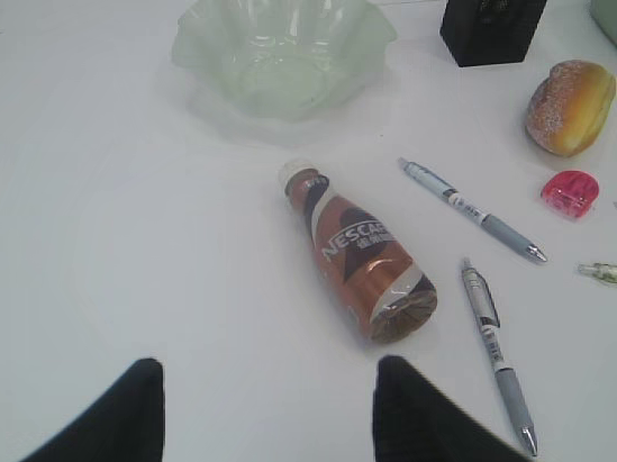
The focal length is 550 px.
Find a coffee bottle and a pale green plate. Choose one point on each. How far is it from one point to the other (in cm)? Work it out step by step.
Coffee bottle: at (383, 289), depth: about 35.7 cm
Pale green plate: at (283, 59), depth: about 61.5 cm
Offset across the image: about 24.4 cm
Depth offset = 61.5 - 35.7 = 25.8 cm
Straight-line distance = sqrt(offset across the image^2 + depth offset^2) = sqrt(24.4^2 + 25.8^2) = 35.5 cm
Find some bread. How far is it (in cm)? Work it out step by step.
Pixel: (570, 103)
Edge pixels: (548, 150), (591, 63)
Span in pixels = sqrt((591 - 548)^2 + (150 - 63)^2) = 97 px
Real span: about 8.6 cm
Distance = focal length * real span / span in pixels = 550 * 8.6 / 97 = 48.8 cm
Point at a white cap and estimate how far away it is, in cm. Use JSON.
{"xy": [296, 165], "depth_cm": 45.1}
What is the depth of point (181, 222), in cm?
46.7
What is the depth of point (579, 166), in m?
0.50
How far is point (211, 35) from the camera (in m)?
0.59
